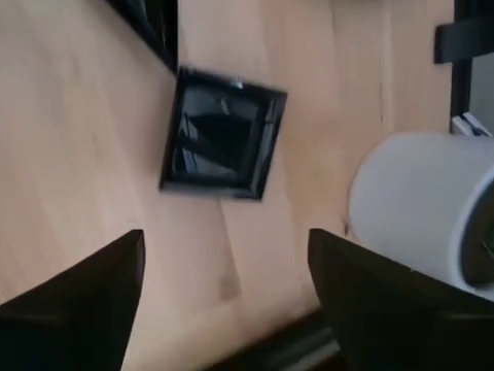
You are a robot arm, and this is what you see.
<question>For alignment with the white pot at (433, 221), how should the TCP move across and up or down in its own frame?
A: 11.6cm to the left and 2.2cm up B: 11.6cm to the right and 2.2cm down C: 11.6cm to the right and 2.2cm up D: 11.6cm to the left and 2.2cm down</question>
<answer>B</answer>
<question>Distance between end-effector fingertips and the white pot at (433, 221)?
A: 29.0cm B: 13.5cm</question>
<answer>B</answer>
